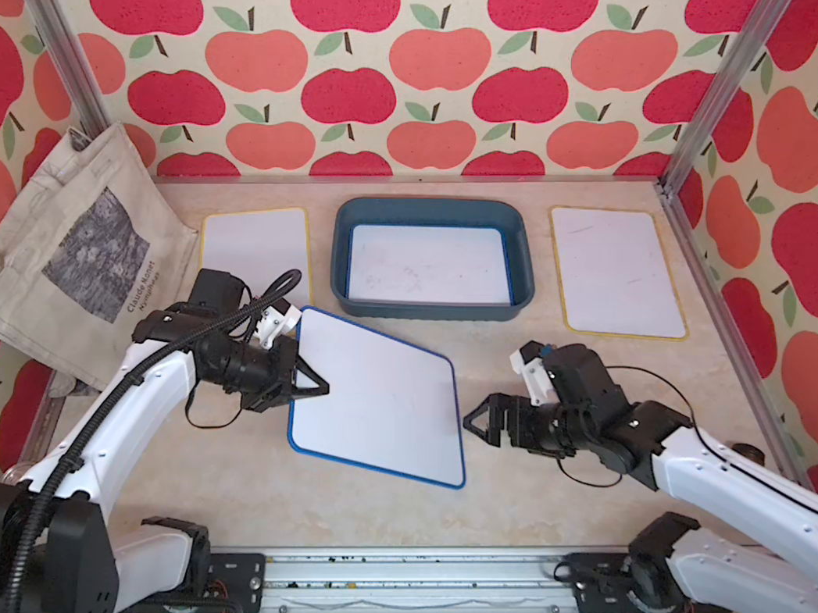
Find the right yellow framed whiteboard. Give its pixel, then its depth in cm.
(616, 278), 106.8 cm
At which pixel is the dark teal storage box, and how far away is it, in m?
(508, 213), 1.086 m
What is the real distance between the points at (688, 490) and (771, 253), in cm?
58.8
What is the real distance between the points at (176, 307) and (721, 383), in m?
0.86
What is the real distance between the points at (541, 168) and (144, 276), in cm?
85.1
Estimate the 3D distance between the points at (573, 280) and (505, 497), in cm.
42.6
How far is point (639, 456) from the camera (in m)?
0.59
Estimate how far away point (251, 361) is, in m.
0.69
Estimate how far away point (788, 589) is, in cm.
52.3
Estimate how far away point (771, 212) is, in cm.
96.0
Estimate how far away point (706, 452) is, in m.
0.56
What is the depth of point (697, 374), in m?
0.95
